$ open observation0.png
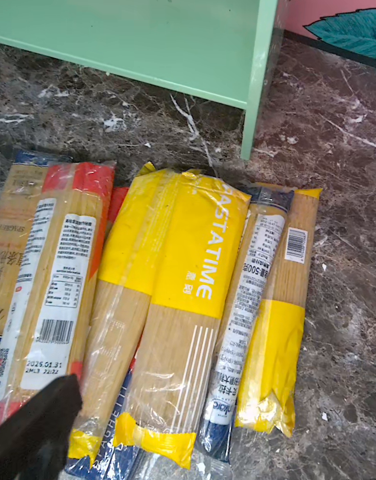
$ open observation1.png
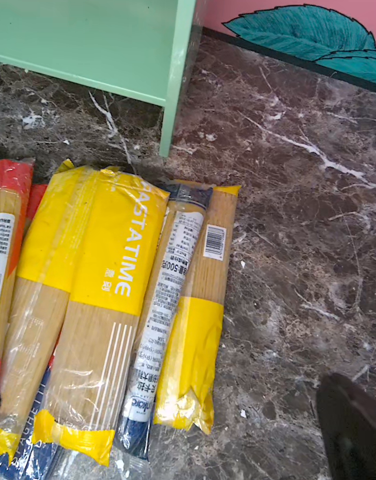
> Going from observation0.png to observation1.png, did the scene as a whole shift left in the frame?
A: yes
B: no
A
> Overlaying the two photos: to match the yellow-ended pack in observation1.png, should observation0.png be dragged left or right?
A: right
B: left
B
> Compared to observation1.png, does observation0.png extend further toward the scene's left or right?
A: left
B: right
A
